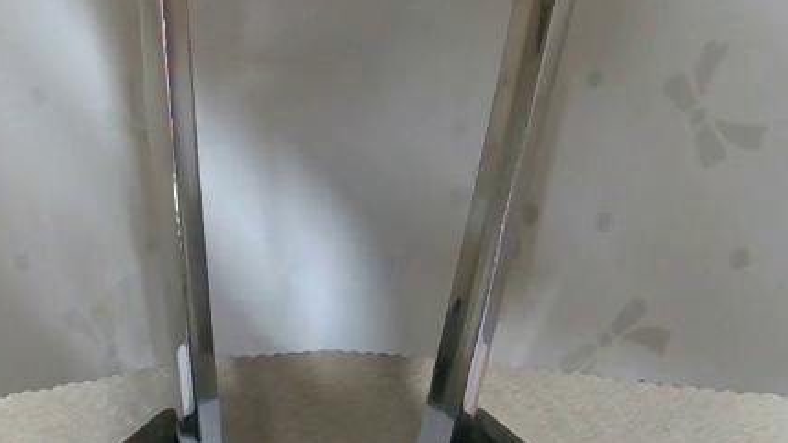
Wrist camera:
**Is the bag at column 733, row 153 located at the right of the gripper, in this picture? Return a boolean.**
true

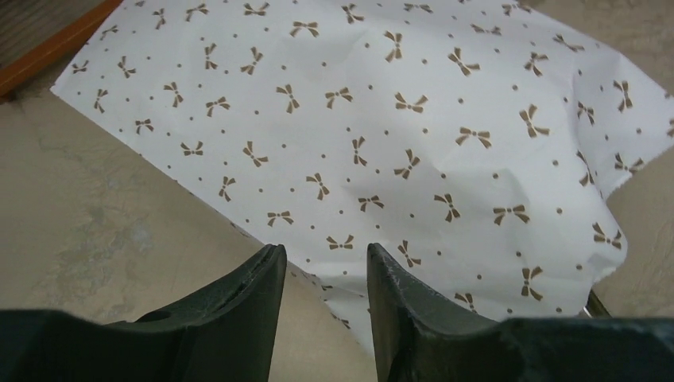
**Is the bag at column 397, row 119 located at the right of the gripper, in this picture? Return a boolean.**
true

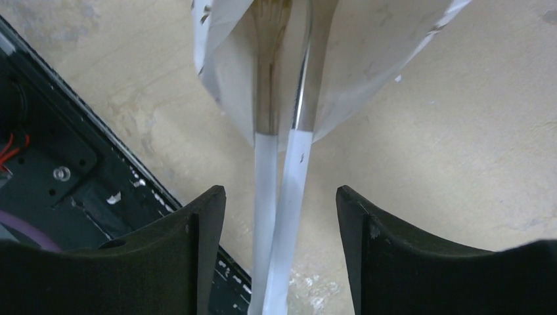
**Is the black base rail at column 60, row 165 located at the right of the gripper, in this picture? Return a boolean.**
false

